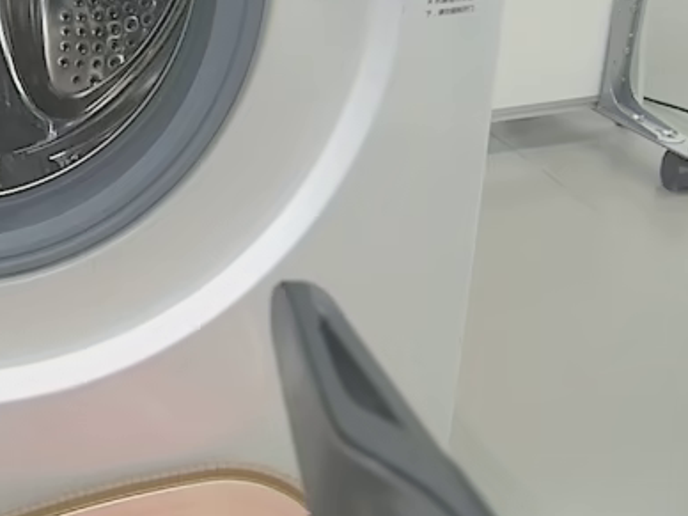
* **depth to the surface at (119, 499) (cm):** 56.3
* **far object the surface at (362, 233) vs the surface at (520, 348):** surface at (520, 348)
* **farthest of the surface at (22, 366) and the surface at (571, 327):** surface at (571, 327)
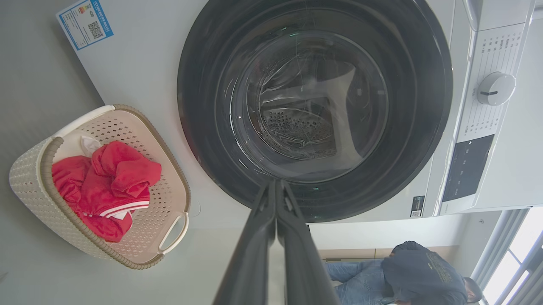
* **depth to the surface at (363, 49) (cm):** 35.2
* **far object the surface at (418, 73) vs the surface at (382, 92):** surface at (382, 92)
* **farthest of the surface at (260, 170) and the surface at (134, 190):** surface at (260, 170)
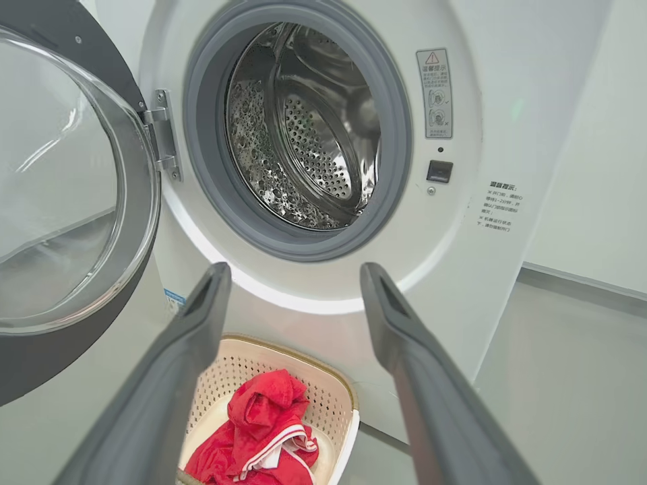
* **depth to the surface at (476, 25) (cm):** 29.0
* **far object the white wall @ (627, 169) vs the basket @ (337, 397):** white wall
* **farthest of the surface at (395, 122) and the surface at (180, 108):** surface at (180, 108)
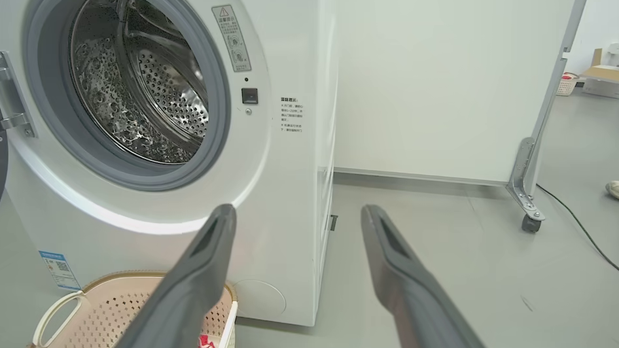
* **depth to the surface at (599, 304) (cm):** 70.6
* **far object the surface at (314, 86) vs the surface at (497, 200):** surface at (497, 200)
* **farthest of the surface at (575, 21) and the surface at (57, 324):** surface at (575, 21)
